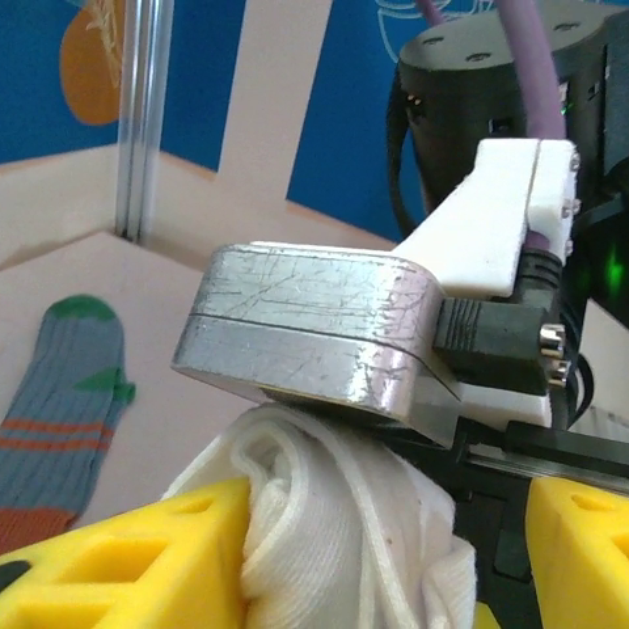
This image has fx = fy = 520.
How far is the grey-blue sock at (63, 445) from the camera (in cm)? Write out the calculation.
Actual span ≈ 9.4 cm
Edges: (4, 417), (101, 464)
Span in pixels = √((101 − 4)² + (464 − 417)²) = 108 px
Depth = focal length × actual span / span in pixels = 520 × 9.4 / 108 = 45.3 cm
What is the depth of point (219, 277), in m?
0.083
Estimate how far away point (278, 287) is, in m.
0.079
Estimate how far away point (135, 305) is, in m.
0.637
